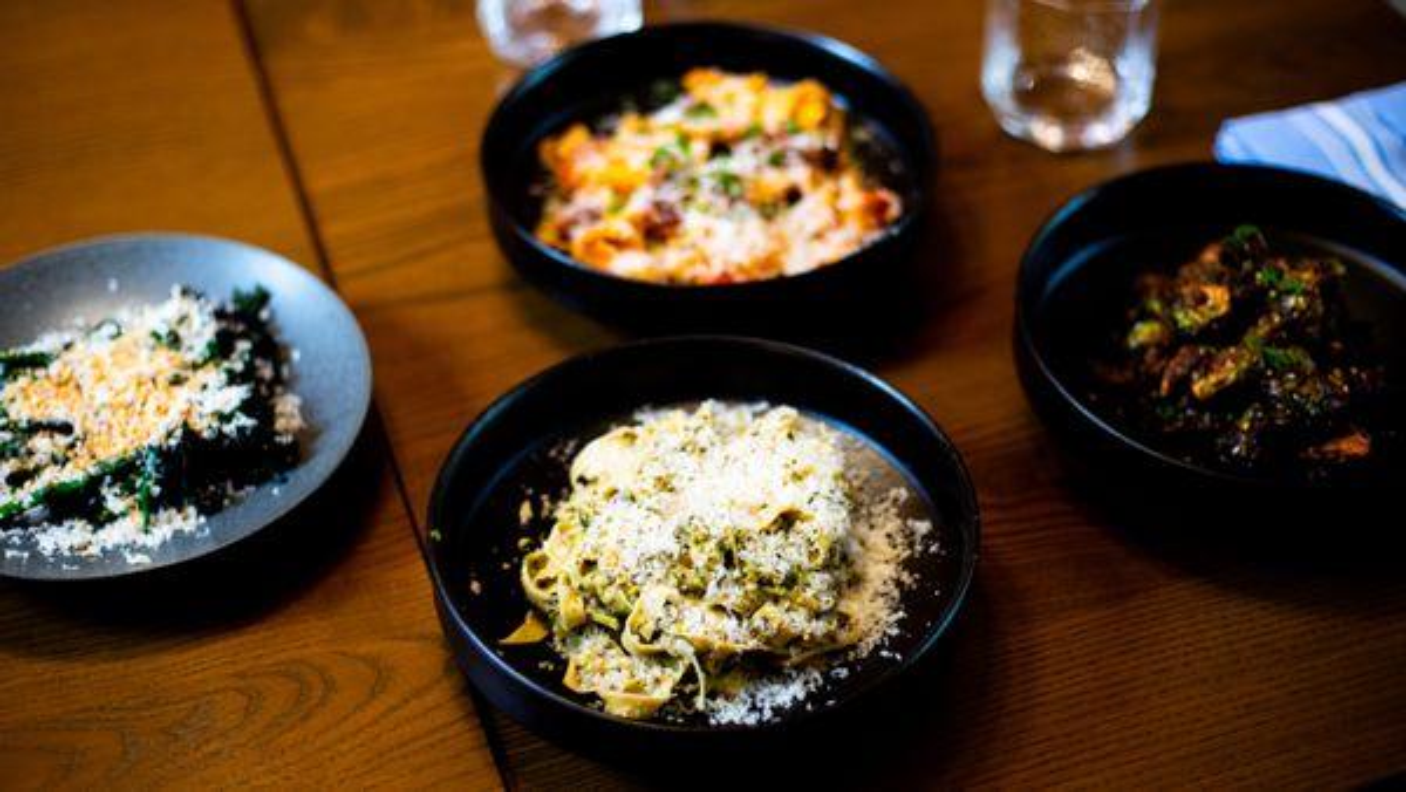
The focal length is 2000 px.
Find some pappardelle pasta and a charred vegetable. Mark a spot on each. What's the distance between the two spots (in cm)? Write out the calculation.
Pappardelle pasta: at (713, 556), depth: about 77.0 cm
Charred vegetable: at (1247, 362), depth: about 82.8 cm
Offset in the image plane: about 23.4 cm
Depth offset = 82.8 - 77.0 = 5.8 cm
Total distance = sqrt(offset in the image plane^2 + depth offset^2) = sqrt(23.4^2 + 5.8^2) = 24.1 cm
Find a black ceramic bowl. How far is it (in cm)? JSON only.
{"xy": [608, 399], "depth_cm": 87.5}
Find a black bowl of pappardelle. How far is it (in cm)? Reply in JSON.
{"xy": [697, 542], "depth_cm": 77.5}
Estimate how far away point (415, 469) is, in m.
0.873
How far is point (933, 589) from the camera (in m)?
0.787
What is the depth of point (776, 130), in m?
1.016
